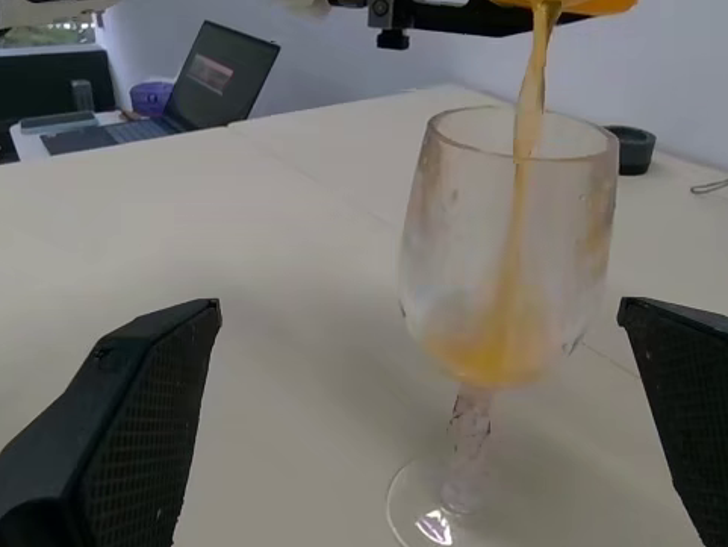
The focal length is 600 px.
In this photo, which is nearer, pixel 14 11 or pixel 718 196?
pixel 14 11

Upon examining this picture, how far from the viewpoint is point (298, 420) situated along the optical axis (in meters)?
0.31

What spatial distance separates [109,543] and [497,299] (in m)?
0.15

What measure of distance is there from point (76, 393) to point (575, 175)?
0.15 metres

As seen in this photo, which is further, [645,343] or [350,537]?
[350,537]

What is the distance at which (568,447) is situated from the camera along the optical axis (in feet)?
0.97

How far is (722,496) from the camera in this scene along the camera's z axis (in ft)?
0.25

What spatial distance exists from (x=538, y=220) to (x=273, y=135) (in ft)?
1.79

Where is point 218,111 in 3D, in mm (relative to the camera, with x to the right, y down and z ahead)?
(-229, -255, 936)

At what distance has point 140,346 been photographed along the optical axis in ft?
0.25

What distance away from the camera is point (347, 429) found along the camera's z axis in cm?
30.2

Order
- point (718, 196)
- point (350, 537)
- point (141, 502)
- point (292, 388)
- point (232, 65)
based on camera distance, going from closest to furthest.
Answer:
1. point (141, 502)
2. point (350, 537)
3. point (292, 388)
4. point (718, 196)
5. point (232, 65)

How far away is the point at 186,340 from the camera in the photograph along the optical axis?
8.7 centimetres

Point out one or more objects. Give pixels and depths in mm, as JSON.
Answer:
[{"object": "laptop", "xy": [209, 70], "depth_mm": 963}]

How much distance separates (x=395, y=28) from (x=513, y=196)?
0.09 metres

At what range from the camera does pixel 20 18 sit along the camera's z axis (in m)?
0.23

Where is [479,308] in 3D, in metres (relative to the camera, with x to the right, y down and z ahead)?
(0.037, 0.011, 0.195)

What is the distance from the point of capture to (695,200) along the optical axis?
0.56 meters
